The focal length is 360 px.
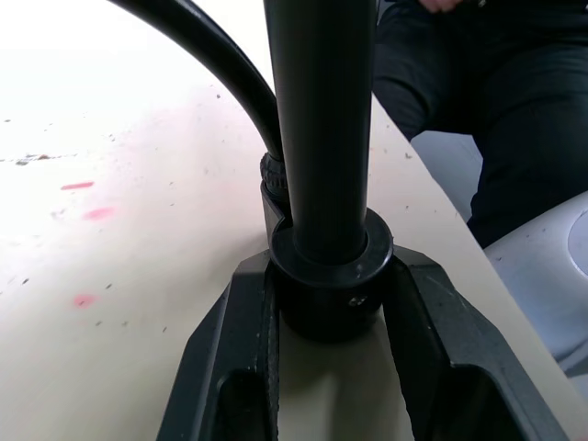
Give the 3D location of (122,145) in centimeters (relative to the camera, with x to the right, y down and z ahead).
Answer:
(-6.9, -3.0, 14.3)

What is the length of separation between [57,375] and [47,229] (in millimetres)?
51

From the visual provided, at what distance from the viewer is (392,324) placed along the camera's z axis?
0.265 ft

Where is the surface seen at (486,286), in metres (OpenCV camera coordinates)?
(0.055, 0.018, 0.103)

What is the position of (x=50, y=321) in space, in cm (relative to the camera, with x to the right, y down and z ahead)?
(-6.2, 2.5, 9.1)

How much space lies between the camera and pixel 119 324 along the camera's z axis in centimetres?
9.0

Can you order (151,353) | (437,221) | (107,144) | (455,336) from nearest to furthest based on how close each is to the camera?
1. (455,336)
2. (151,353)
3. (437,221)
4. (107,144)

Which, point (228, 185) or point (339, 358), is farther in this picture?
point (228, 185)

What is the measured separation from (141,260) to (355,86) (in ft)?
0.261

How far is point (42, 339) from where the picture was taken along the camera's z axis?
0.288 ft

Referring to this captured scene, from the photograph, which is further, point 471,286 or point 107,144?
point 107,144

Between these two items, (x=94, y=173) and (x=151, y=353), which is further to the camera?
(x=94, y=173)

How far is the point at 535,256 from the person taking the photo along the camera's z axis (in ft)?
0.731

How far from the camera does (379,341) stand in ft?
0.298

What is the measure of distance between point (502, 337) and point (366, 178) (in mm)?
36

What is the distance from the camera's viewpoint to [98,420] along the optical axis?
0.075 meters

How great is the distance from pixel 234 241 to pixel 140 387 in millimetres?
45

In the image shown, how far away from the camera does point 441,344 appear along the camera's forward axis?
6.0 cm

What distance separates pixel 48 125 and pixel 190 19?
0.127 meters

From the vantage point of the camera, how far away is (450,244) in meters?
0.112

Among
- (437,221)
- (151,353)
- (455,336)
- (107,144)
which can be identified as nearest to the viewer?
(455,336)

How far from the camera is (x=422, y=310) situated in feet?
0.215
